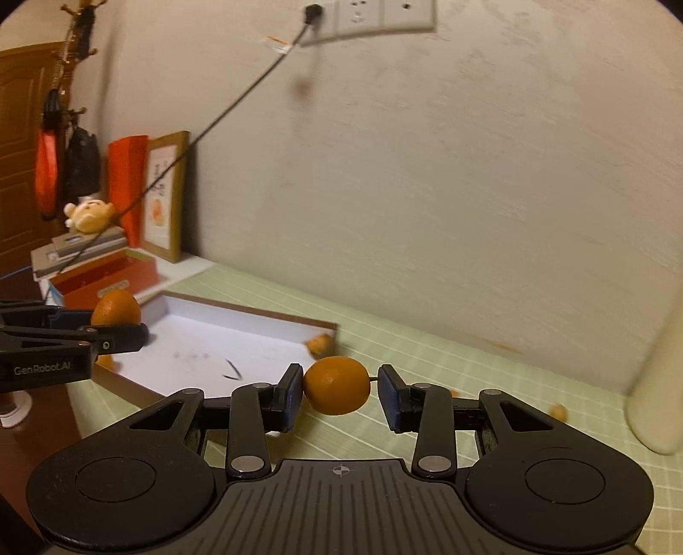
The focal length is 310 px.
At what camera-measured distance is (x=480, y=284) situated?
18.17 inches

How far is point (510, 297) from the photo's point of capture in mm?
440

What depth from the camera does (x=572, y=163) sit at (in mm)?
322

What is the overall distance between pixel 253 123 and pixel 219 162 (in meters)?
0.150

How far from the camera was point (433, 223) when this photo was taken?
0.471 meters

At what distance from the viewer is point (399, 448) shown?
0.305 m

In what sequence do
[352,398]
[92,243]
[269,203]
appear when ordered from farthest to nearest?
[92,243] → [269,203] → [352,398]

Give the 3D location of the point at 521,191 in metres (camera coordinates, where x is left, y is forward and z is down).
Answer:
(-0.253, 0.380, -0.146)

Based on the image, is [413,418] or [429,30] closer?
[413,418]

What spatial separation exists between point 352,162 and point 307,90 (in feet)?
0.562

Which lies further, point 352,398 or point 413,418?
point 352,398

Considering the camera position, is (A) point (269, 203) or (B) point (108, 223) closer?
(A) point (269, 203)

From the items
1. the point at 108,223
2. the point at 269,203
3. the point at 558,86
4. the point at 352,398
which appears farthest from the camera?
the point at 108,223

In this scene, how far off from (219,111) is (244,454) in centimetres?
78.5

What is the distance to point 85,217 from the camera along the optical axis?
77.7 cm

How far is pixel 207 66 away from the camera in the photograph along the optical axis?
60.0cm

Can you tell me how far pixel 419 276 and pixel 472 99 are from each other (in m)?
0.295

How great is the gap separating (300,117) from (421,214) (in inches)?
11.56

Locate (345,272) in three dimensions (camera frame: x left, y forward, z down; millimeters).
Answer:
(-7, 593, -43)

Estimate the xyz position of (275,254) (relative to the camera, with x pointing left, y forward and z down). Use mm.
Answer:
(143, 674, -88)

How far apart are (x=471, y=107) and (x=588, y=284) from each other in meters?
0.307

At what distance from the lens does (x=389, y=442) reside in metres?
0.312

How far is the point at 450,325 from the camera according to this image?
20.13 inches
